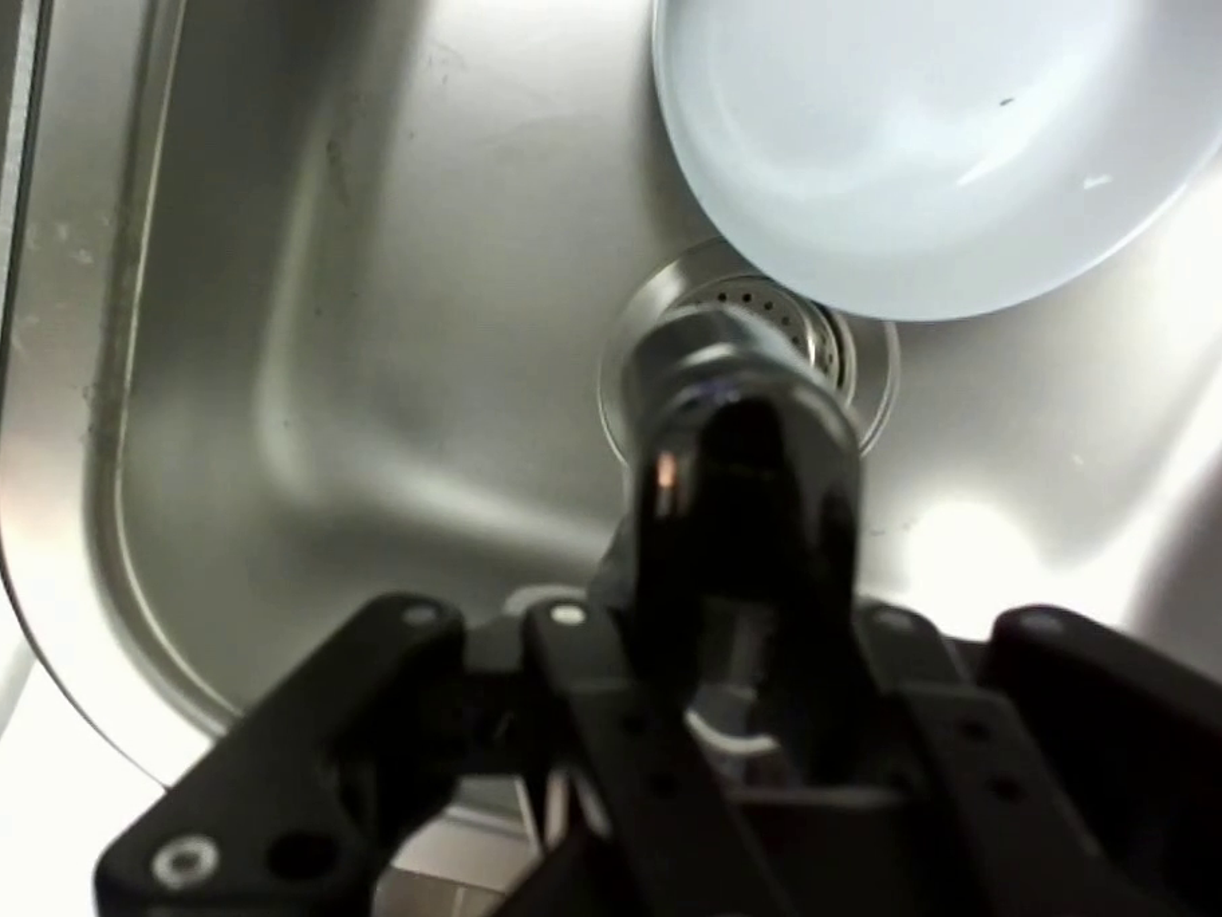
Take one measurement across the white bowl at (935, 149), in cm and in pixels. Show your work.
Actual span ~ 16.4 cm
Opposite edges: (678, 160), (1207, 160)
Span in pixels = 1207 - 678 = 529 px
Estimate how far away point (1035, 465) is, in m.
0.42
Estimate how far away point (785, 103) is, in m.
0.35
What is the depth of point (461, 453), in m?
0.41
